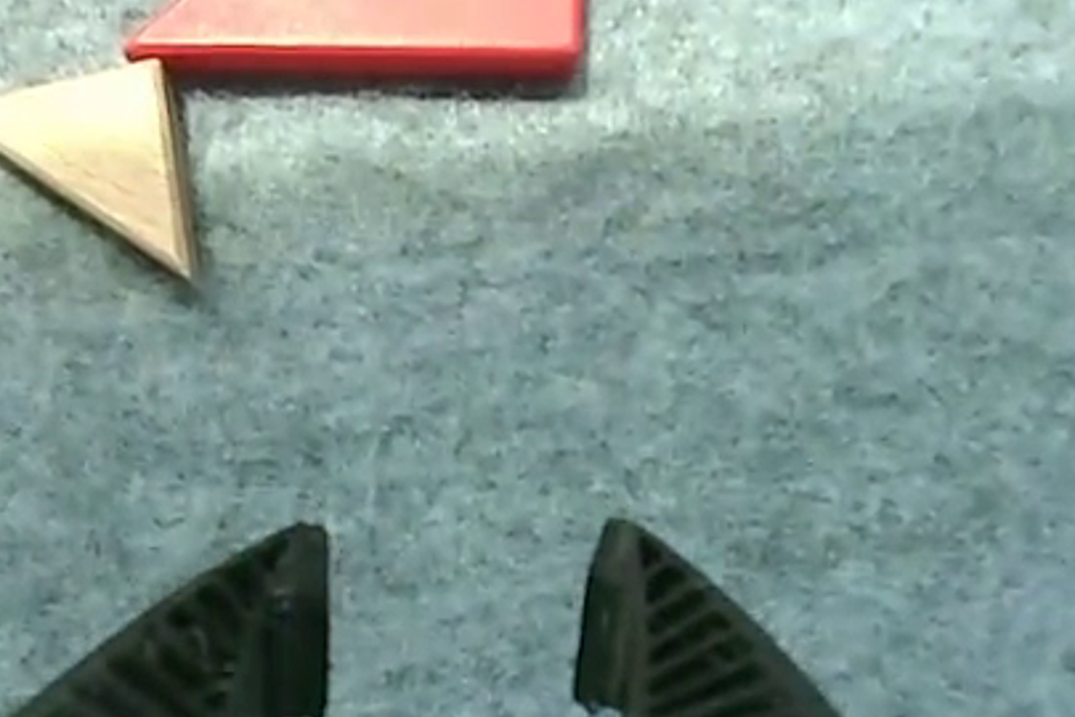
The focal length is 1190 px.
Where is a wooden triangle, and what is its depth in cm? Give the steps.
Position in the image: (107, 150)
Endpoints: (64, 198), (156, 62)
Size in the image = √((156 − 64)² + (198 − 62)²) = 164 px
Physical size ≈ 2.4 cm
Depth = focal length × physical size / size in the image = 1190 × 2.4 / 164 = 17.4 cm
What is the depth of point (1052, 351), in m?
0.171
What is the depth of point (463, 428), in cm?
17.5
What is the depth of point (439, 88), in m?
0.184
